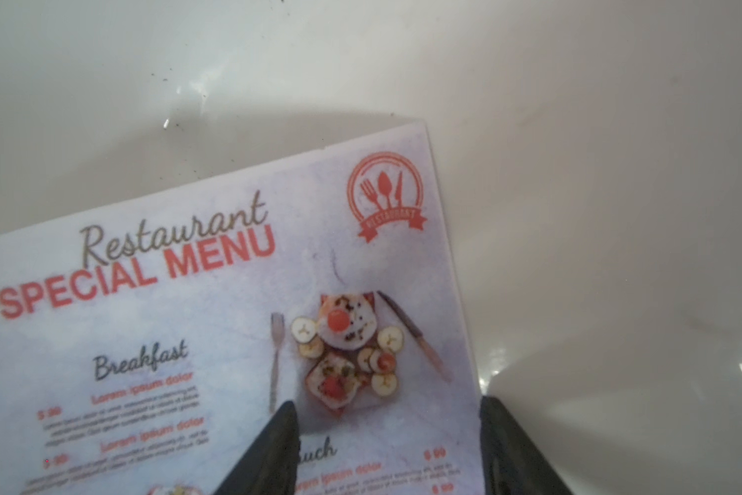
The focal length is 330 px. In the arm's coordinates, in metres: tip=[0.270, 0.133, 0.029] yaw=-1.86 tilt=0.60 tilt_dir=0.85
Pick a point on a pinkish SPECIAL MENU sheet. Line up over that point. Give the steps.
Pinkish SPECIAL MENU sheet: at (168, 311)
Going straight down, the gripper lands at: (394, 419)
Error right in the picture ≈ -0.054 m
Error up in the picture ≈ 0.029 m
Picture right, in the arm's axes = (cos(yaw), sin(yaw)) = (cos(-1.86), sin(-1.86)) = (-0.285, -0.958)
Picture up, in the arm's axes = (-sin(yaw), cos(yaw)) = (0.958, -0.285)
Move = error right * picture right + error up * picture up = -0.054 * (-0.285, -0.958) + 0.029 * (0.958, -0.285) = (0.043, 0.043) m
Target = tip + move = (0.270, 0.133) + (0.043, 0.043) = (0.313, 0.176) m
Length of the move = sqrt(0.043^2 + 0.043^2) = 0.061 m
Lined up before moving (within 0.02 m)? 0.061 >= 0.02, so no
